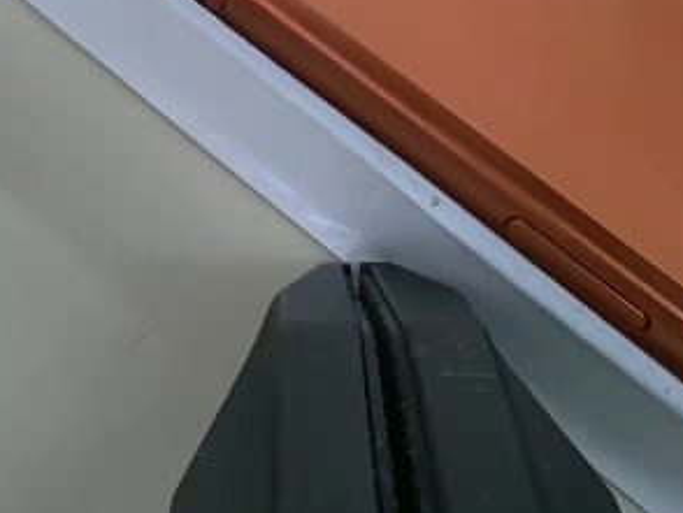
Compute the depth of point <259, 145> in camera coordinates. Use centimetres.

Approximately 9.6 cm.

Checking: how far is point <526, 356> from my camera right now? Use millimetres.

Somewhere near 91 mm.

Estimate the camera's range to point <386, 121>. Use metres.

Its depth is about 0.089 m.

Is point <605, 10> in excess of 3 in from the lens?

yes

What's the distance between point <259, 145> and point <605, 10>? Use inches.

Approximately 1.6 in.

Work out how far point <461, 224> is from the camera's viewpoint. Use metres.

0.086 m from the camera.

